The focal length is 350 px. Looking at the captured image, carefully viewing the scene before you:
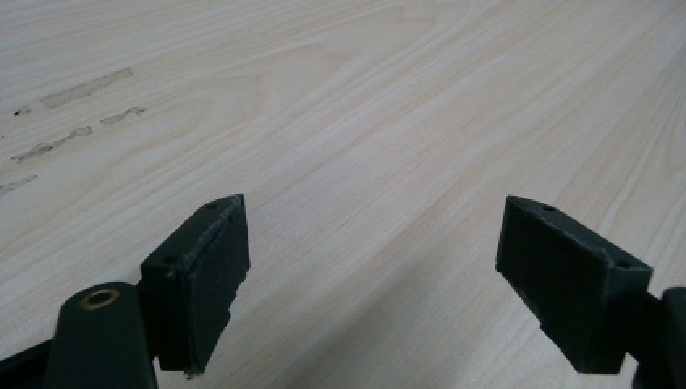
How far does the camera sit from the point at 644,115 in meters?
0.222

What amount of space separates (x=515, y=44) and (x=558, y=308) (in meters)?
0.218

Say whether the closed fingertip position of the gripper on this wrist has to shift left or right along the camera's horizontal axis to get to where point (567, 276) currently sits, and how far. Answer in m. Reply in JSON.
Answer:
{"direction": "right", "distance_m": 0.038}

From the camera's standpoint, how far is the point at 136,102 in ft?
0.540

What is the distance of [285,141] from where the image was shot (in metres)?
0.167

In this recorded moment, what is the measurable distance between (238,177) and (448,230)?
9.6 cm

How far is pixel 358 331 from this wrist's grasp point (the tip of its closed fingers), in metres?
0.045

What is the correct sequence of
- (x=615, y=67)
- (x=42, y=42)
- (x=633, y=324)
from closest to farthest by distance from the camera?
1. (x=633, y=324)
2. (x=42, y=42)
3. (x=615, y=67)

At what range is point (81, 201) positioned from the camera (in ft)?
0.448

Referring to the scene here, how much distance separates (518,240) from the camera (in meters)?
0.091

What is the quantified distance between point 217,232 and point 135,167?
9.6cm

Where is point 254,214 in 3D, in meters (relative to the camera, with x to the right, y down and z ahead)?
(-0.037, 0.008, 0.146)

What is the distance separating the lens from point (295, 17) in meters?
0.216

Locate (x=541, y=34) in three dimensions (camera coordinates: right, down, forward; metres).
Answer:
(0.143, -0.115, 0.251)

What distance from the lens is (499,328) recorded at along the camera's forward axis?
0.450 feet

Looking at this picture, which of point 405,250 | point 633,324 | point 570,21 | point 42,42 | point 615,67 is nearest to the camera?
point 633,324

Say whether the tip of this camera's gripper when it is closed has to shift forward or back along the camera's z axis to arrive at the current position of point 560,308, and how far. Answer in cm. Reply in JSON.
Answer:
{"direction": "back", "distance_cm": 3.7}

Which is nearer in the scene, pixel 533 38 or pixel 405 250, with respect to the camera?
pixel 405 250

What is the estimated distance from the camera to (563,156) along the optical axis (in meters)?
0.192

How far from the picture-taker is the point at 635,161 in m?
0.199

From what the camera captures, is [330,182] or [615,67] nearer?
[330,182]

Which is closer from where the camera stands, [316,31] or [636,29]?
[316,31]

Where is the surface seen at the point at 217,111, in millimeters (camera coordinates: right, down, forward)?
(-61, -41, 170)

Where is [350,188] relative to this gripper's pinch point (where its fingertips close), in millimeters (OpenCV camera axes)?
(-6, -10, 46)

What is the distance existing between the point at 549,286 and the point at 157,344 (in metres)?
0.083

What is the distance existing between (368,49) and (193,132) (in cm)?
11.4

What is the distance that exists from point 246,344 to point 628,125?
0.248 meters
